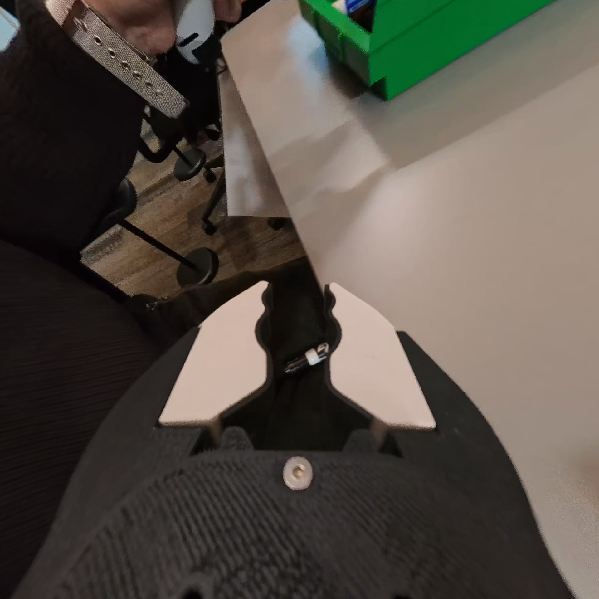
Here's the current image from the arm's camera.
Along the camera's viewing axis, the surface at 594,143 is 174 millimetres out.
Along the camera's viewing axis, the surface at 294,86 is 325 millimetres out.
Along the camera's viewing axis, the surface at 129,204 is 335 millimetres out.
